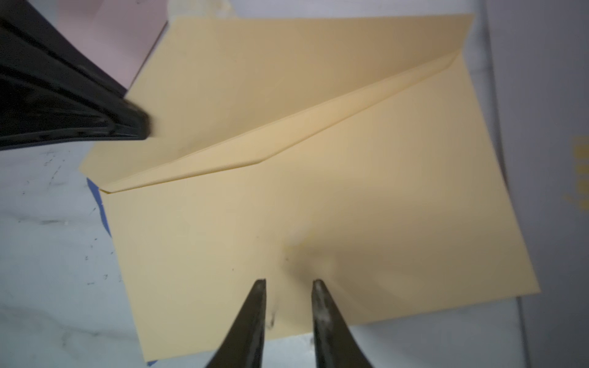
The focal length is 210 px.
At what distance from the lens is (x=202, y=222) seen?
0.414ft

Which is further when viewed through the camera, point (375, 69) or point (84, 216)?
point (84, 216)

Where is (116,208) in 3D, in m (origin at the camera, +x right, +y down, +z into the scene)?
(-0.117, 0.020, 0.140)

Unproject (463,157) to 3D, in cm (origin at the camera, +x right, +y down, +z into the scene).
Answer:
(8.7, -0.9, 10.1)

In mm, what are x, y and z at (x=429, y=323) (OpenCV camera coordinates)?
(73, 71, 106)

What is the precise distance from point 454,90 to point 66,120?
18.6 centimetres

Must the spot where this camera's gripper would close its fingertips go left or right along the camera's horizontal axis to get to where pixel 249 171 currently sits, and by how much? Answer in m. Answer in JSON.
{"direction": "left", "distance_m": 0.023}

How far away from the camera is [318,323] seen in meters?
0.075

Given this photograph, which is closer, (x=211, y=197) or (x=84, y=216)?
(x=211, y=197)

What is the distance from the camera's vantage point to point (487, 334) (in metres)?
0.100

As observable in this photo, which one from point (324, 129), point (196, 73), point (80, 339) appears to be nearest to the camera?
point (196, 73)

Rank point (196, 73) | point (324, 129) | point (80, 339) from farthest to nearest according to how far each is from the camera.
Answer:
1. point (80, 339)
2. point (324, 129)
3. point (196, 73)

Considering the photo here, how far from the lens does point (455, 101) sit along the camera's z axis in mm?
103

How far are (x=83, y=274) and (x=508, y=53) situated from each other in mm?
345

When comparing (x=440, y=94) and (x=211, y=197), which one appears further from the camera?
(x=211, y=197)

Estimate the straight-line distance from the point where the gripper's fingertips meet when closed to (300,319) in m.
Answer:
0.031

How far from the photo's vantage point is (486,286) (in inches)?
3.81

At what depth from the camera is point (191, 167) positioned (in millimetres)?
130

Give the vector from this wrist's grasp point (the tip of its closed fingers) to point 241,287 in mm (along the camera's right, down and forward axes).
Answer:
(-27, 9, 24)

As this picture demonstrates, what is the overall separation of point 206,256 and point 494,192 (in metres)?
0.155

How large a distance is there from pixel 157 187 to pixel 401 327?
16.3 cm

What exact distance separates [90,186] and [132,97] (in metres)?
0.166

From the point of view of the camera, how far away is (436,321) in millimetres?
105

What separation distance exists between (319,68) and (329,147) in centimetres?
3.8

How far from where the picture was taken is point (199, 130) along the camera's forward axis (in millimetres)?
114

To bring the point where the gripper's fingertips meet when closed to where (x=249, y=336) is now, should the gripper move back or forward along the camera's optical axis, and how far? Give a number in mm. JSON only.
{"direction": "back", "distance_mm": 28}

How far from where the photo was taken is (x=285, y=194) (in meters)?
0.118
